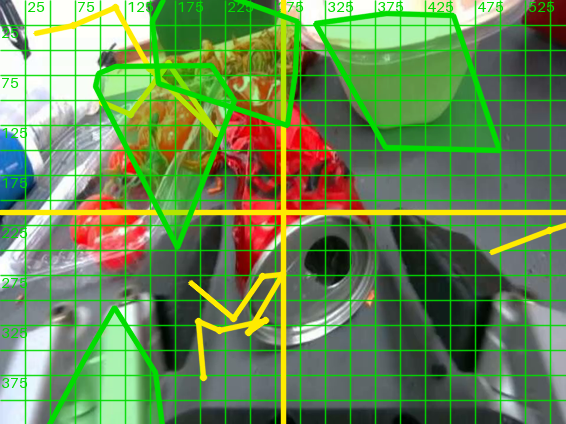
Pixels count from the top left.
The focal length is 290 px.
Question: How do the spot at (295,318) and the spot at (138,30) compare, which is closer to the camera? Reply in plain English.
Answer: Between the spot at (295,318) and the spot at (138,30), the one closer to the camera is the spot at (295,318).

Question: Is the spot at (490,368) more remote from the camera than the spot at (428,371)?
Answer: Nope

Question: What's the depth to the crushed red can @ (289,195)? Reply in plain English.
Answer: From the look of it, the crushed red can @ (289,195) is 11.6 cm from the camera.

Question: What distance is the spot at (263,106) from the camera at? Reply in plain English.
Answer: In this image, the depth of the spot at (263,106) is roughly 17.0 cm.

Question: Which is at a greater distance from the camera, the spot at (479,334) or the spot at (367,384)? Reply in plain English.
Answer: Between the spot at (367,384) and the spot at (479,334), the one that lies farther from the camera is the spot at (367,384).

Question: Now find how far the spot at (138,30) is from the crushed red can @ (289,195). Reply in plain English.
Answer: The distance separating the crushed red can @ (289,195) and the spot at (138,30) is roughly 66.5 cm.

